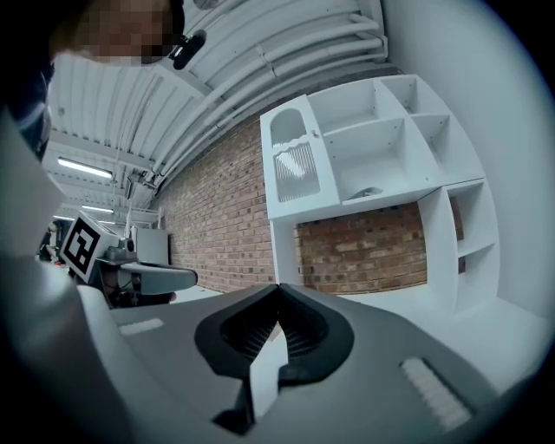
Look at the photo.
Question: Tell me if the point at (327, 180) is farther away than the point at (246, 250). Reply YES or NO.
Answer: NO

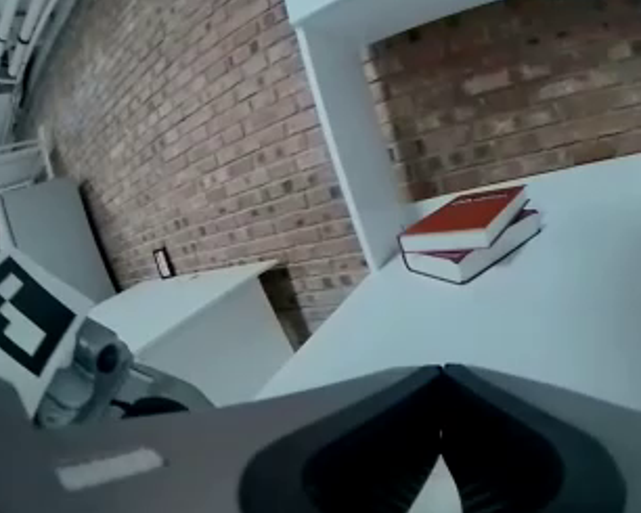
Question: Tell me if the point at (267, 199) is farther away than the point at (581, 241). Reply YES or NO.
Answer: YES

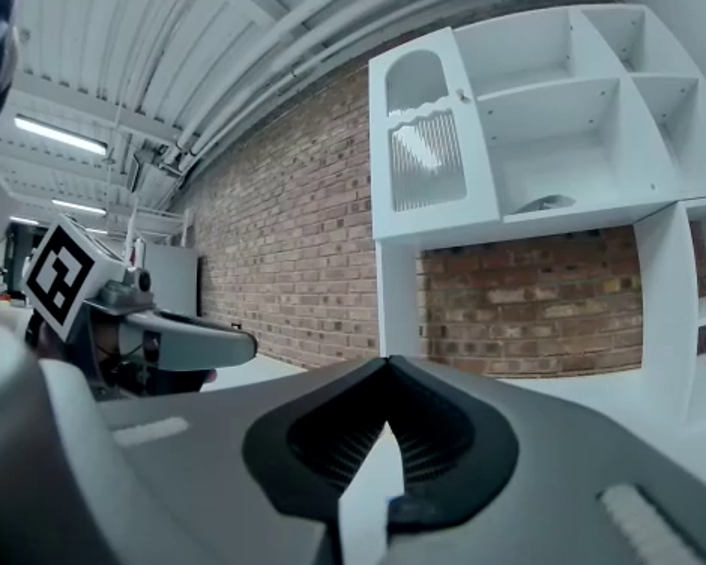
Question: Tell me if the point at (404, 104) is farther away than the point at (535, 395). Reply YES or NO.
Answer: YES

